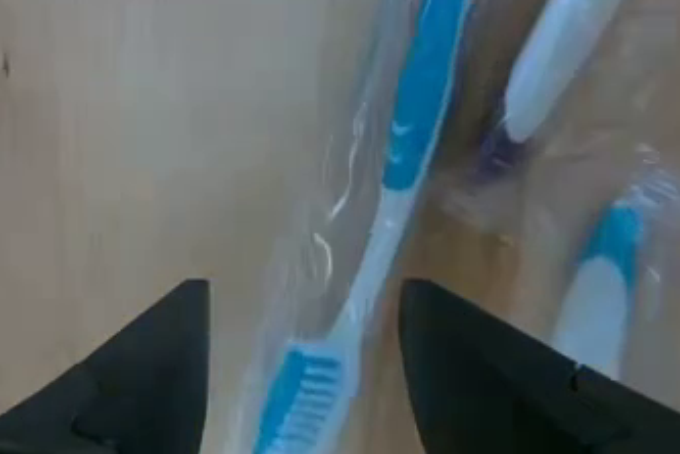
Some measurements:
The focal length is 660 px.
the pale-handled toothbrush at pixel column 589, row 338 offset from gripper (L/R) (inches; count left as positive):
-2.3
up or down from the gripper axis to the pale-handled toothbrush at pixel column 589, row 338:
down
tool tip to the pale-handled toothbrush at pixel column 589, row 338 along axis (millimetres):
19
